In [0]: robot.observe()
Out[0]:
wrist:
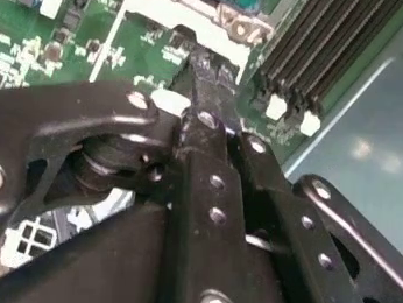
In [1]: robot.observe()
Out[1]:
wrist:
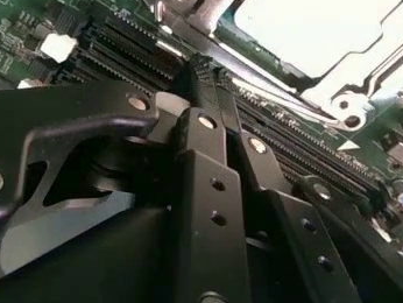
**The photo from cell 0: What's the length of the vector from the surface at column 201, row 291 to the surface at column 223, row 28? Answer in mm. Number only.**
162

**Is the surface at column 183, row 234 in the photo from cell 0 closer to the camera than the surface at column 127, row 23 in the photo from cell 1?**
yes

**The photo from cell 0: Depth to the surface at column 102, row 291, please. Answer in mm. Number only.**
66

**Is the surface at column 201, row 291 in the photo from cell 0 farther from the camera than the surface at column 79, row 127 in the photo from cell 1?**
no

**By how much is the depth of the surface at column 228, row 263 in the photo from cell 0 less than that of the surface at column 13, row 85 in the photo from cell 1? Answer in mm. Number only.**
93

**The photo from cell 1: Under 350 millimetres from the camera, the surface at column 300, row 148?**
yes

